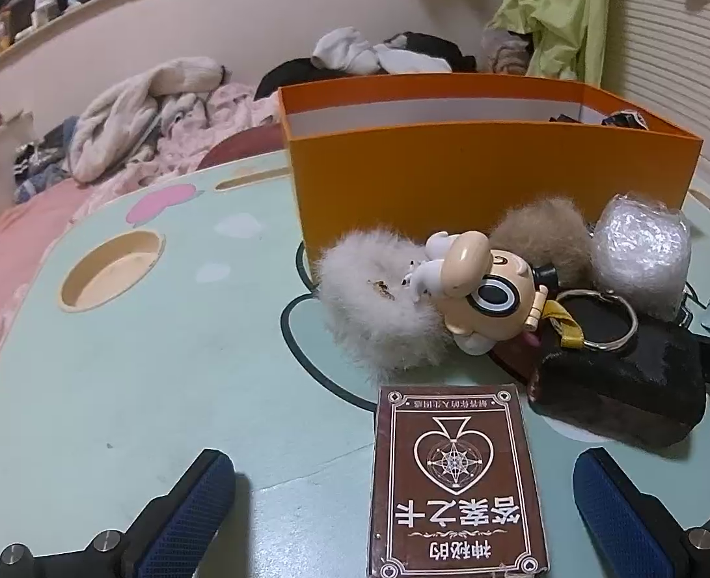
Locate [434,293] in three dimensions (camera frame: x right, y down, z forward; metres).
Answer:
(0.023, 0.001, 0.116)

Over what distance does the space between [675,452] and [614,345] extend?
51 mm

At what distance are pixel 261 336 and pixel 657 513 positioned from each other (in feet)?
0.471

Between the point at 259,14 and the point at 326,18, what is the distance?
0.704 ft

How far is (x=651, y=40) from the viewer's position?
2.115 ft

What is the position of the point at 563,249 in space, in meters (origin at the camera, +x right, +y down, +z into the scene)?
(0.066, -0.014, 0.116)

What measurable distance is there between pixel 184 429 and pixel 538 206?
0.473 ft

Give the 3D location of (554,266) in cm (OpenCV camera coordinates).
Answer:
(6.3, -0.8, 11.7)

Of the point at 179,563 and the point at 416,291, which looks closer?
the point at 179,563

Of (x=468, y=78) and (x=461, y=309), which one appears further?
(x=468, y=78)

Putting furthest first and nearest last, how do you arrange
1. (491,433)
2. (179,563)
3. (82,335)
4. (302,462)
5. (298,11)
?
(298,11), (82,335), (302,462), (491,433), (179,563)

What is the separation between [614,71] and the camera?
2.653 feet

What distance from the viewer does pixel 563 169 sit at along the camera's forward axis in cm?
15.2

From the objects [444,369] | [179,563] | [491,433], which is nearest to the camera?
[179,563]

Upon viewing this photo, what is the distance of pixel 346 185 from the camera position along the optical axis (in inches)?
5.71

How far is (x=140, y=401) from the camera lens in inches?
5.31

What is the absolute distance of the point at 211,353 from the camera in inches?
5.96

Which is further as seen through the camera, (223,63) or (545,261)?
(223,63)

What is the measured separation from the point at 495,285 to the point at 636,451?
7.3 centimetres

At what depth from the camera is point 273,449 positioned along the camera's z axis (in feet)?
0.382

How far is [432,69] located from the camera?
0.977 meters

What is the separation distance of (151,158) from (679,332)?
1161 mm

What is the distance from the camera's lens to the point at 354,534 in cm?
9.3
